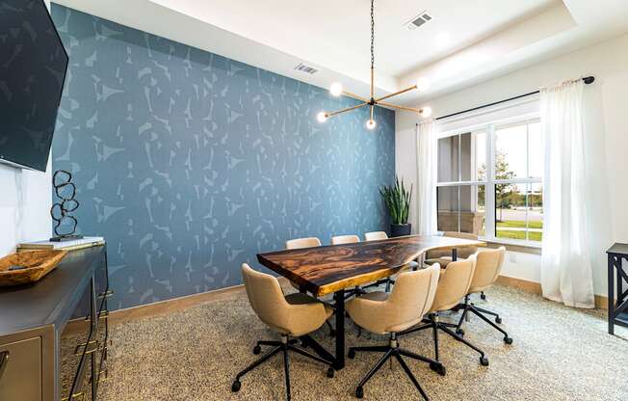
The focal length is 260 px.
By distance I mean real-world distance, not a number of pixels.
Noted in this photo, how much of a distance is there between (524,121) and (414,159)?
1.71 meters

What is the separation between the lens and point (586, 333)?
2.46m

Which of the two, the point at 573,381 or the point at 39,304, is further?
the point at 573,381

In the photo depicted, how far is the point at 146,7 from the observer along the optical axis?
2.53m

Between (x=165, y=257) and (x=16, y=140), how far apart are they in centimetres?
194

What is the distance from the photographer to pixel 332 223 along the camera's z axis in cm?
449

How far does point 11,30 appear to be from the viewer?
1113mm

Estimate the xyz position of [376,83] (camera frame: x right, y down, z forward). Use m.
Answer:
(1.01, -1.90, 4.30)

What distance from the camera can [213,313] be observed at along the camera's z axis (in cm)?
286

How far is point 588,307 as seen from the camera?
2.99 metres

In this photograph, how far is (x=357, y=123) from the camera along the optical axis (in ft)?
15.9

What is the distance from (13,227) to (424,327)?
9.83 feet

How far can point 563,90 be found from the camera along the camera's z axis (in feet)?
10.6

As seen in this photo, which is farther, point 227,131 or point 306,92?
point 306,92

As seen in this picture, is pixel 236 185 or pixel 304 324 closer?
pixel 304 324

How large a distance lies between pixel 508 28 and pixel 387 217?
3327 mm

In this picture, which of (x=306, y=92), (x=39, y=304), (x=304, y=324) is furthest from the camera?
(x=306, y=92)

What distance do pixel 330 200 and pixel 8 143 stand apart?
3.66 metres

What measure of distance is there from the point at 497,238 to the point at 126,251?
16.3 feet

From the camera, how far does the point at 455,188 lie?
15.3 ft

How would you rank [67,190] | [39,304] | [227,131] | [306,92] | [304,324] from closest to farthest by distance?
[39,304] → [304,324] → [67,190] → [227,131] → [306,92]

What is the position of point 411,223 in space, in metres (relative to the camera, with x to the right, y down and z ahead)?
(1.92, 0.44, 5.17)

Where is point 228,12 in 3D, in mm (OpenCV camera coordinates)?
(-930, -2055, 2881)
